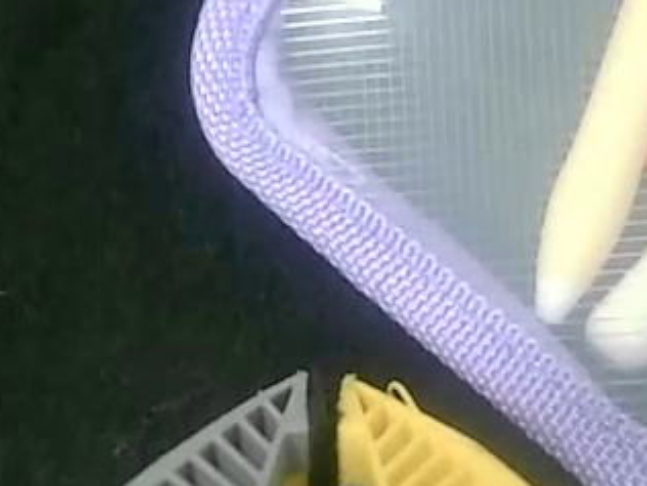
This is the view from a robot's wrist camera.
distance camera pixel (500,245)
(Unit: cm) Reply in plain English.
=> The distance from the camera to pixel (500,245) is 14.3 cm.
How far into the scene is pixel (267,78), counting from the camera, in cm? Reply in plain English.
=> Pixel (267,78) is at a depth of 14.9 cm.
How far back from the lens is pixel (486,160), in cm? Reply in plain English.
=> In camera coordinates, pixel (486,160) has a depth of 14.5 cm.
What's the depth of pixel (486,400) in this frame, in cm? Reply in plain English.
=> The z-distance from the camera to pixel (486,400) is 14.4 cm.
